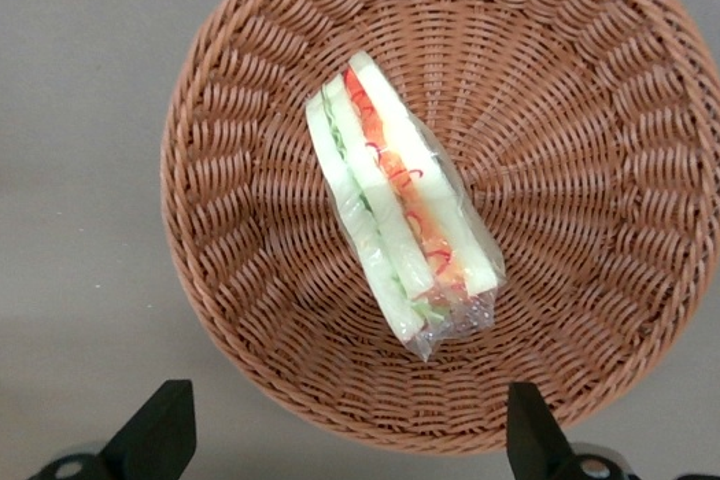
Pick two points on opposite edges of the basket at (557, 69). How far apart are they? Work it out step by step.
Actual span ≈ 28.7 cm
Edges: (176, 262), (717, 78)
Span in pixels = √((717 - 176)² + (262 - 78)²) = 571 px
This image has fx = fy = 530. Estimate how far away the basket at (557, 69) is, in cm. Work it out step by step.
Depth = focal length · actual span / span in pixels = 530 · 28.7 / 571 = 26.6 cm
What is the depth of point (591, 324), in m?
0.314
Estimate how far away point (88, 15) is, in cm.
31.3
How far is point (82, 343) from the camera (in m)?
0.358
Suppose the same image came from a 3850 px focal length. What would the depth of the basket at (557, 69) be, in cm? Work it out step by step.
Depth = focal length · actual span / span in pixels = 3850 · 28.7 / 571 = 193.5 cm
